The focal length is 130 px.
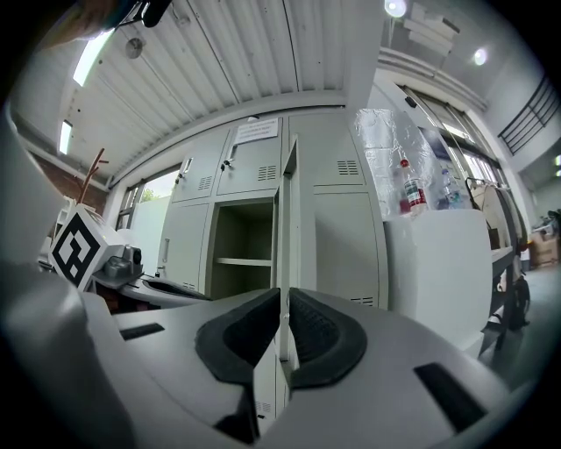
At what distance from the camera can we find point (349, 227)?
1.192 feet

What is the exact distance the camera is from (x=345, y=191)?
15.52 inches

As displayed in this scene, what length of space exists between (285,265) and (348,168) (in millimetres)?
394

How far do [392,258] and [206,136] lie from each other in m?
1.05

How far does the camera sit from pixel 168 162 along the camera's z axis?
174.2 cm

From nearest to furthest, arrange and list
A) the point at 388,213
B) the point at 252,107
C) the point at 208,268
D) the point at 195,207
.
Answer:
1. the point at 388,213
2. the point at 208,268
3. the point at 195,207
4. the point at 252,107

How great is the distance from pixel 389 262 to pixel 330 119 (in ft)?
2.06

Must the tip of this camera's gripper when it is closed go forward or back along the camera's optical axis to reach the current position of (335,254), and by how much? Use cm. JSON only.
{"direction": "forward", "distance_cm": 24.5}

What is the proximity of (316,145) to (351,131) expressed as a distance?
0.599 ft

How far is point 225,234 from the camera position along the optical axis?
0.55 metres

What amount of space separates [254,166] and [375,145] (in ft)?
1.68

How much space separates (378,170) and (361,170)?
7.4 centimetres

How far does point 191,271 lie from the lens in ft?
1.39

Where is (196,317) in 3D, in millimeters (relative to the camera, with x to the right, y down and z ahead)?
(-43, 49, 52)

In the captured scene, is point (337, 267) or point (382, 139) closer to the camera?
point (337, 267)

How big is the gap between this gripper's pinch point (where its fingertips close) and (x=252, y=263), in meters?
0.34

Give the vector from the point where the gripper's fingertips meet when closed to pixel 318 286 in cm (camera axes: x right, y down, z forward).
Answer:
(11.1, 12.3, 23.0)

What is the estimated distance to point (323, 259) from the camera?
1.164ft

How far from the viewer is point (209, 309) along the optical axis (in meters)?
0.06

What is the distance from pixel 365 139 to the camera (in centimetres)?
44.9

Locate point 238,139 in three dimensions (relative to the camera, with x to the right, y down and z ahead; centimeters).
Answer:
(-20.3, -40.0, 56.0)

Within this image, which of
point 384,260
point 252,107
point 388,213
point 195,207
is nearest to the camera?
point 384,260

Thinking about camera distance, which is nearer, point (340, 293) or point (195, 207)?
point (340, 293)

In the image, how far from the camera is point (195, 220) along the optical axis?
0.48 metres

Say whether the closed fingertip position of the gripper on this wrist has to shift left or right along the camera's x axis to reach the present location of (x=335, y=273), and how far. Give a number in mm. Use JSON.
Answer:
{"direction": "right", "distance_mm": 157}

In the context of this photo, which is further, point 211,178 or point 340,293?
point 211,178

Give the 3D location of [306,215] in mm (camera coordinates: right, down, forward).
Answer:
(31, -9, 159)
